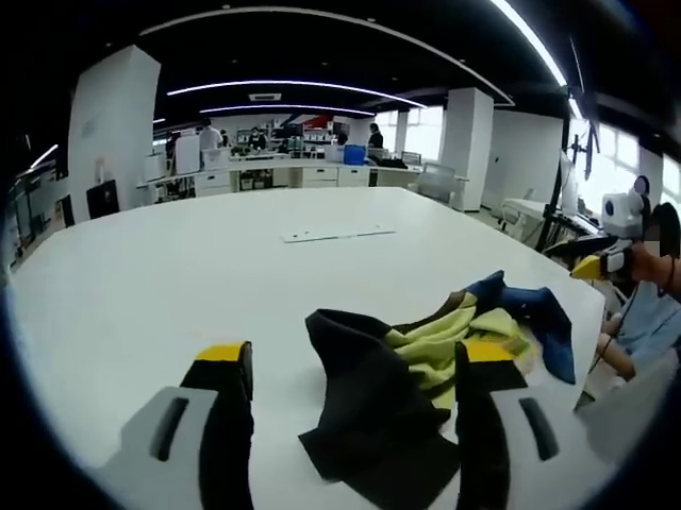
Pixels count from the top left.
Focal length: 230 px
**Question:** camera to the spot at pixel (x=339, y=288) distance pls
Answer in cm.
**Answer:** 35.4cm.

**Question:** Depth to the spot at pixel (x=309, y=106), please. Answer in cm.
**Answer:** 542.6cm.

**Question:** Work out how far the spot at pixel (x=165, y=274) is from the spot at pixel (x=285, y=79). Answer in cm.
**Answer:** 494.2cm.

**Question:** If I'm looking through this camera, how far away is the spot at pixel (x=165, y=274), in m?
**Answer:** 0.327m.

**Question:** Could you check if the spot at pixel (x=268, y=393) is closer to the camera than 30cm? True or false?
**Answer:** True.

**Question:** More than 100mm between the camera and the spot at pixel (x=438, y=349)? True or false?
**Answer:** True.

